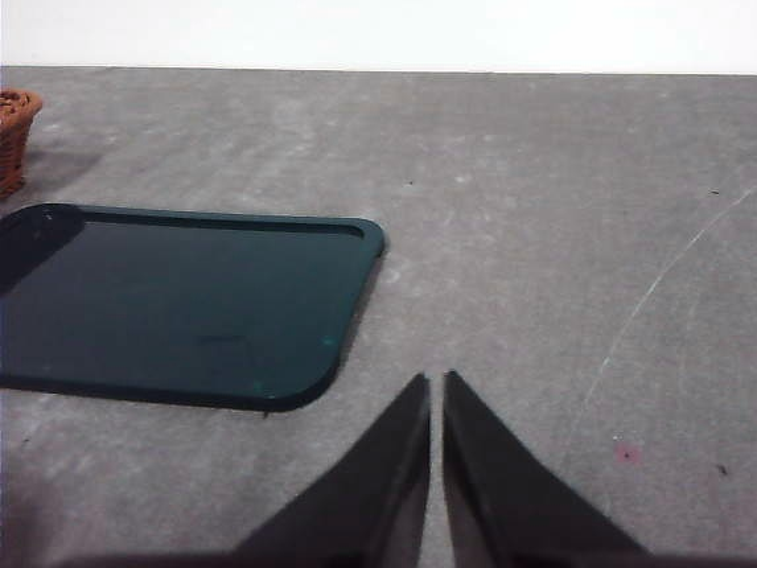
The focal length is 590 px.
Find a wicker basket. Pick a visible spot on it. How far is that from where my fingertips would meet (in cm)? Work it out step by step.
Where the fingertips would meet: at (437, 392), depth ≈ 12.3 cm
Wicker basket: at (19, 105), depth ≈ 44.7 cm
Forward = object depth - fingertip depth = 44.7 - 12.3 = 32.4 cm
Right of the fingertips ≈ -31.1 cm
Down from the fingertips ≈ -13.8 cm
Total distance = √(forward² + right² + down²) = √(32.4² + (-31.1)² + (-13.8)²) = 47.0 cm
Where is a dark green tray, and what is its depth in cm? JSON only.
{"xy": [165, 307], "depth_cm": 33.5}
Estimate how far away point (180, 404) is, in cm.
27.8
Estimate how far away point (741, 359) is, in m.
0.29
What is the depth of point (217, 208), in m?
0.43
